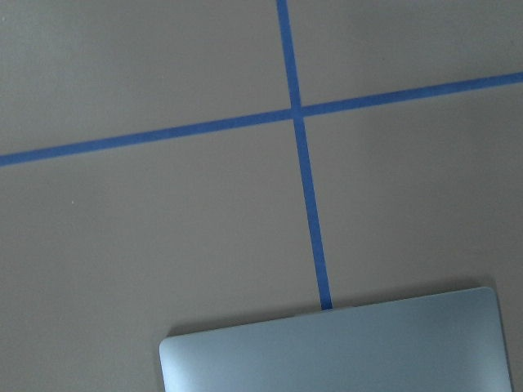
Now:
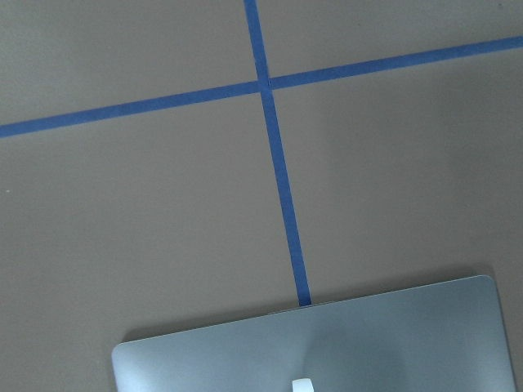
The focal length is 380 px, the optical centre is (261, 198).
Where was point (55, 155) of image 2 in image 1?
[113, 171]
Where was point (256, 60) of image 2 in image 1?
[290, 90]
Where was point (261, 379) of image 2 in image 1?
[286, 371]
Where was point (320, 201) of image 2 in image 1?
[343, 217]
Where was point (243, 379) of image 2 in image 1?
[271, 370]
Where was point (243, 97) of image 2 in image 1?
[277, 124]
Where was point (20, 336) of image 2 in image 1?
[81, 326]
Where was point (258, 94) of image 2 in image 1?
[291, 120]
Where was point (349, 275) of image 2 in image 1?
[367, 284]
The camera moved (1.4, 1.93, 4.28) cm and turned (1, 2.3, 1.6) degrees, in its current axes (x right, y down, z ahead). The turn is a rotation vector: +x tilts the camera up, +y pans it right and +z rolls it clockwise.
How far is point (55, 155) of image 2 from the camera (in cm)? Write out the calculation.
Match in image 1: (113, 171)
Lens distortion: small
Without the rotation = (113, 171) rotated by (-1, -2.3, -1.6) degrees = (95, 182)
Shift in x = 95 − 55 = 40 px
Pixels from centre = 95 − 261 = -166 px
Depth = (focal length × move right − pixels from centre × move ahead) / shift = (380 × 1.4 − (-166) × 4.28) / 40 = (532 − (-710.48)) / 40 = 1242.48 / 40 = 31.1 cm
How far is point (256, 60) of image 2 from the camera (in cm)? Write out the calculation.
Match in image 1: (290, 90)
Lens distortion: small
Without the rotation = (290, 90) rotated by (-1, -2.3, -1.6) degrees = (272, 97)
Shift in y = 97 − 60 = 37 px
Pixels from centre = 97 − 198 = -101 px
Depth = (focal length × move down − pixels from centre × move ahead) / shift = (380 × 1.93 − (-101) × 4.28) / 37 = (733.4 − (-432.28)) / 37 = 1165.68 / 37 = 31.5 cm
